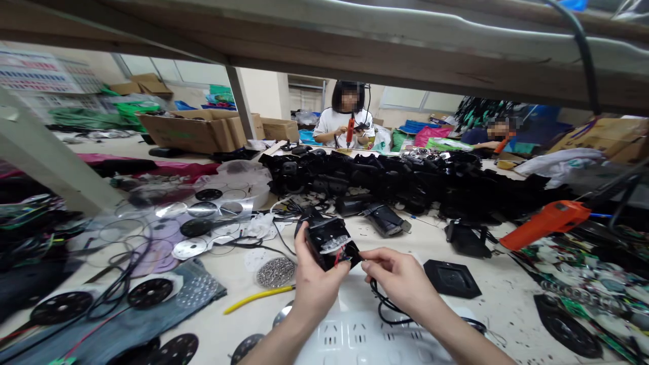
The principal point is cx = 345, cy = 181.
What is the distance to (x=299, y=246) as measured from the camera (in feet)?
0.82

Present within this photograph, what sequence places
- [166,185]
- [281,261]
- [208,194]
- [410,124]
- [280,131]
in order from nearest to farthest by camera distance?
[281,261] → [208,194] → [166,185] → [280,131] → [410,124]

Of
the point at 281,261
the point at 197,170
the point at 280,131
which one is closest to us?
the point at 281,261

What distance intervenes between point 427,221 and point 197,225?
60.5cm

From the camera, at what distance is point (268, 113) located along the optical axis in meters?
1.57

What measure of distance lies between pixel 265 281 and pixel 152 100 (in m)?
3.61

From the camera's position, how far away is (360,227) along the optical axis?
1.499ft

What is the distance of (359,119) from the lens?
3.889 ft

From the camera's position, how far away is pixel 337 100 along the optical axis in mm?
1020

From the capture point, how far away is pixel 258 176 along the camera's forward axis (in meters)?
0.49

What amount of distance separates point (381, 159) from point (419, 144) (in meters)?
2.08

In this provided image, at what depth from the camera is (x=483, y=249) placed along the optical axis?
0.41 metres

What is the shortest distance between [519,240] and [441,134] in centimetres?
254.2

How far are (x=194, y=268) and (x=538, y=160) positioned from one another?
1745 mm

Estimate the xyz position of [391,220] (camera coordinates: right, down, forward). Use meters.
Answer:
(0.115, 0.130, 0.399)

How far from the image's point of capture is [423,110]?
9.303ft

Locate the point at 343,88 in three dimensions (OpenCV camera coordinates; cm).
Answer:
(-1.4, -77.2, 100.9)

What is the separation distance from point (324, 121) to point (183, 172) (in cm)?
91.2

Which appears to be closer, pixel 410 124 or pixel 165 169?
pixel 165 169

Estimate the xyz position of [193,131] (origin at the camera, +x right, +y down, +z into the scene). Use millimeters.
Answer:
(-684, -295, 723)

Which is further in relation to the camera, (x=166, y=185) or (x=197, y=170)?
(x=197, y=170)

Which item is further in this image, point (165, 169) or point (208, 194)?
point (165, 169)

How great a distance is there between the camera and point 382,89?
2.58 meters
